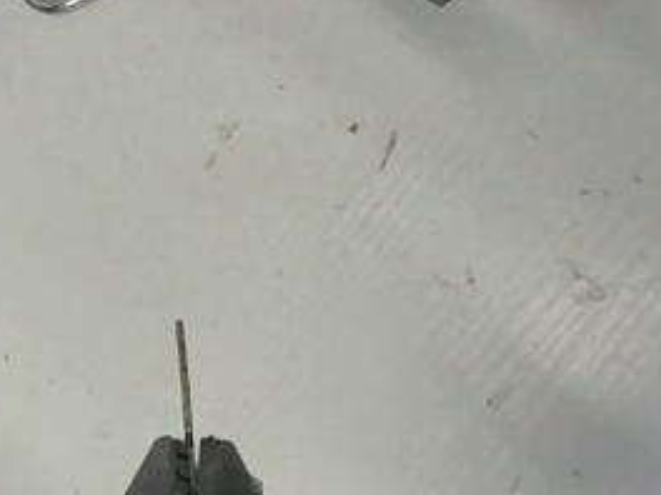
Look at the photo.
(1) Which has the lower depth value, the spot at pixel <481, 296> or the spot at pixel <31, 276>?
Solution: The spot at pixel <481, 296>
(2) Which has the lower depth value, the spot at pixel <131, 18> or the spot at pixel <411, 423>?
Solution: The spot at pixel <411, 423>
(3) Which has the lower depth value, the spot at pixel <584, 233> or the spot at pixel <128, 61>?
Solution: The spot at pixel <584, 233>
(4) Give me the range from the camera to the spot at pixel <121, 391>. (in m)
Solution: 0.400 m
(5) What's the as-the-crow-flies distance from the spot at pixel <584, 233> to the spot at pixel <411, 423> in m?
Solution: 0.089 m
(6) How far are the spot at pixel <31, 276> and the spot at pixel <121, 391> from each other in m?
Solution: 0.069 m
